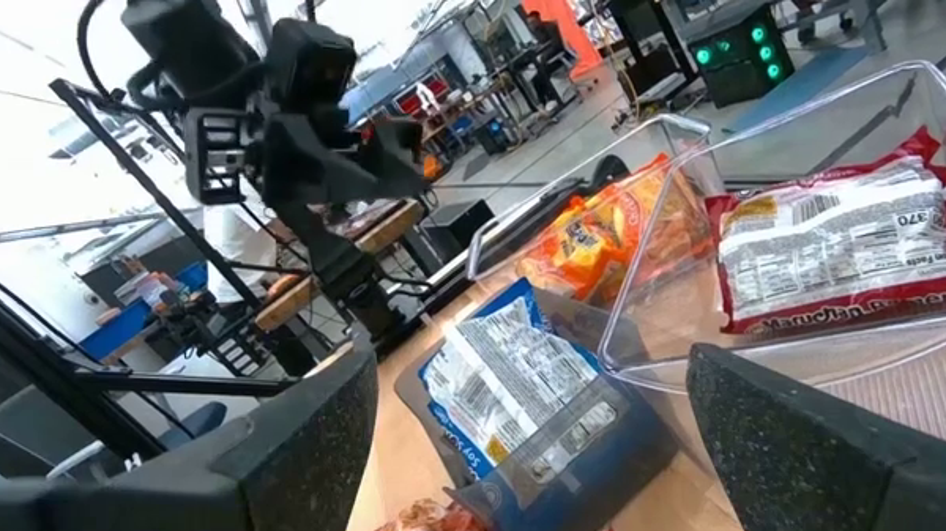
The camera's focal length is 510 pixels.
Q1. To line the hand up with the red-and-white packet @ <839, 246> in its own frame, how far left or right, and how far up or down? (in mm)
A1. right 186, down 25

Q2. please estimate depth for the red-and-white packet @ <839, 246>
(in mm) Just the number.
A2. 281

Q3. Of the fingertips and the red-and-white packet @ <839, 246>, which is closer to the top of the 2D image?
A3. the red-and-white packet @ <839, 246>

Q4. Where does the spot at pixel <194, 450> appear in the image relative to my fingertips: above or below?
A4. below

